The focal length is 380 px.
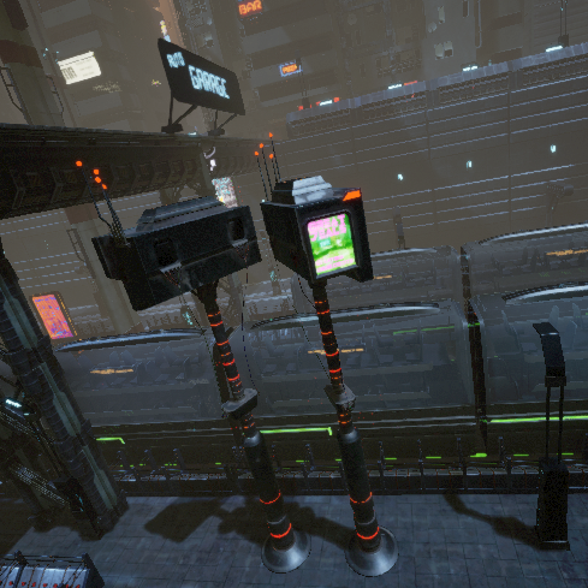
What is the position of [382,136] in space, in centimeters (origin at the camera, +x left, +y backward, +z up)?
(-734, -3130, 1273)

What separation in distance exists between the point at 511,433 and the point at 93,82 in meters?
55.0

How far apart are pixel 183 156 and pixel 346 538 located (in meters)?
17.9

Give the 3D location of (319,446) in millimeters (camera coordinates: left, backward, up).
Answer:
(-929, -13334, -5407)

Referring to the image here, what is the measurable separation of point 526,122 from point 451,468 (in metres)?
28.2

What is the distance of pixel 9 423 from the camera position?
11910 millimetres

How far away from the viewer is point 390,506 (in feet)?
36.3

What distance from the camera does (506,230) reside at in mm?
31602

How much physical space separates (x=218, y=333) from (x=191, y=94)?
12.0 metres

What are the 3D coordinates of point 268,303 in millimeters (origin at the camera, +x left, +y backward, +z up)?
(1937, -31531, -854)

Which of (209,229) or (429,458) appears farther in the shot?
(429,458)

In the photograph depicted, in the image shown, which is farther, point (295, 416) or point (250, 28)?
point (250, 28)

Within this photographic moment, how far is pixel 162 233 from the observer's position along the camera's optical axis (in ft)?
23.2

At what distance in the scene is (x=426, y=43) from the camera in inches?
1532

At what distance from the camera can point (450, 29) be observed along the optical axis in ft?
125

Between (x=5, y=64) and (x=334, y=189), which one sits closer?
(x=334, y=189)

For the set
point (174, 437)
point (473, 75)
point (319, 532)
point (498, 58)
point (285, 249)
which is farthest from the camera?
point (498, 58)

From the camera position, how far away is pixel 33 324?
447 inches

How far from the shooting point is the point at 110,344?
15.1 m

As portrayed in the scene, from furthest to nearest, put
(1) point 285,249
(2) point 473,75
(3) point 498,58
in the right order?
(3) point 498,58
(2) point 473,75
(1) point 285,249

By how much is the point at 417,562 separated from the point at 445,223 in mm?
28173

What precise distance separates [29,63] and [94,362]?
18.6m

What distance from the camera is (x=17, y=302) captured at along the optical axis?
11.0 m
